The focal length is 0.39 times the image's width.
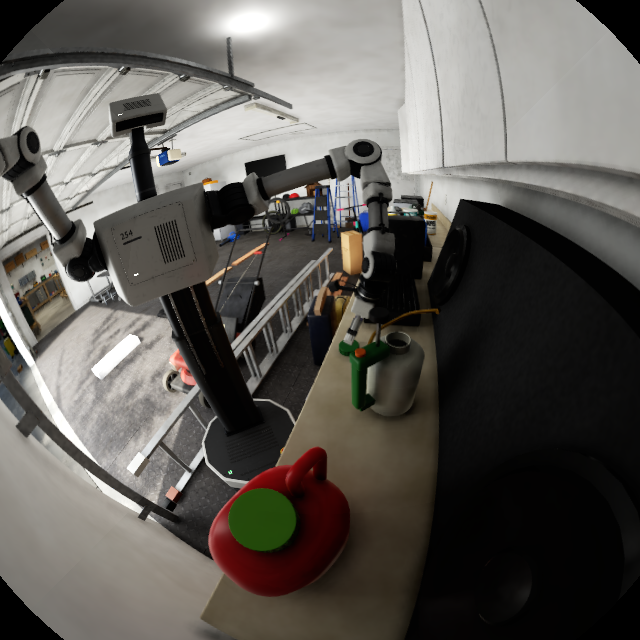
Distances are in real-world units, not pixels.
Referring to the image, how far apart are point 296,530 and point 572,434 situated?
0.307 meters

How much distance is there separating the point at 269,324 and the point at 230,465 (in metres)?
1.139

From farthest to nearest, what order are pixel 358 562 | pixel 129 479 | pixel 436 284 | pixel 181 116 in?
pixel 181 116
pixel 129 479
pixel 436 284
pixel 358 562

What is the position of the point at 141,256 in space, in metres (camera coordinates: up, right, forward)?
(0.164, -0.460, 0.507)

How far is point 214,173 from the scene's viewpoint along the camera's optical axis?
627.4 centimetres

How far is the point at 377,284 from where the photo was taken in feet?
1.900

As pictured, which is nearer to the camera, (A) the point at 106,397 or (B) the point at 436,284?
(B) the point at 436,284

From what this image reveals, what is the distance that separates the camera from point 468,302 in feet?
1.838

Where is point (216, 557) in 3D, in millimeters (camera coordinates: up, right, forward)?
(-286, -125, 180)

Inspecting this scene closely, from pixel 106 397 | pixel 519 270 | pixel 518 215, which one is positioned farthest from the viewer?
pixel 106 397

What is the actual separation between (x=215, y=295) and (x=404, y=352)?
11.120 feet

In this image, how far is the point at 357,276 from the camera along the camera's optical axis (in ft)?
11.145

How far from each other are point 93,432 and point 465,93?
2.889 metres

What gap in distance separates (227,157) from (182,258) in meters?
7.463

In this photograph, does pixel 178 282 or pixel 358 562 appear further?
pixel 178 282

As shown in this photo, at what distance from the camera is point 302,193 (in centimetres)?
600.3

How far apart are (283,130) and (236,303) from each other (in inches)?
167.66

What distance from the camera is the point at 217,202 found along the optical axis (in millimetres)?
575

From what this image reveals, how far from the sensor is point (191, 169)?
20.852 ft

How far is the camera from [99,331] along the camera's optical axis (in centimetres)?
290.2

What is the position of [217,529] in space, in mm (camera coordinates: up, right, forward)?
(-246, -120, 198)

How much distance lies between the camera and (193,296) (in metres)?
0.807

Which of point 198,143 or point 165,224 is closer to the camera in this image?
point 165,224
